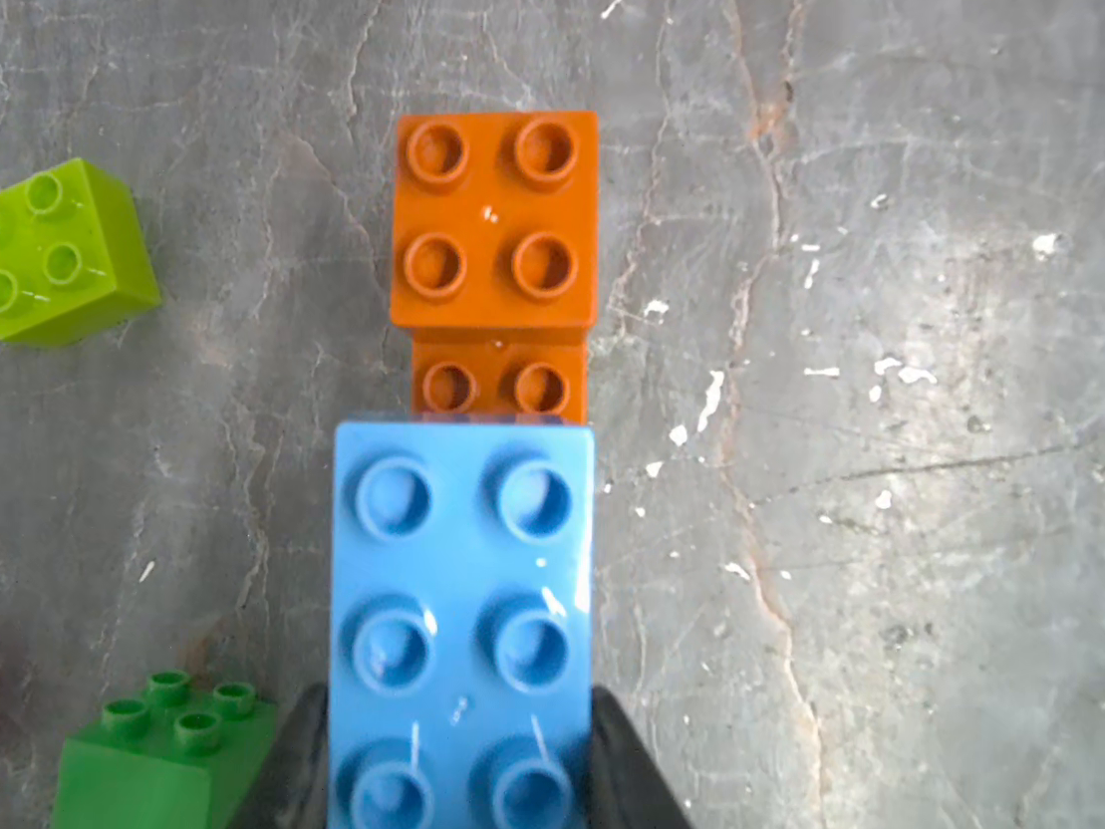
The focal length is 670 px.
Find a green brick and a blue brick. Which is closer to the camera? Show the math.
Green brick: at (59, 243), depth: about 14.8 cm
Blue brick: at (463, 505), depth: about 8.0 cm
Depths: 8.0 < 14.8
Answer: blue brick
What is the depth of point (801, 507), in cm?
14.9
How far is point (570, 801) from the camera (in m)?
0.077
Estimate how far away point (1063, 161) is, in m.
0.148
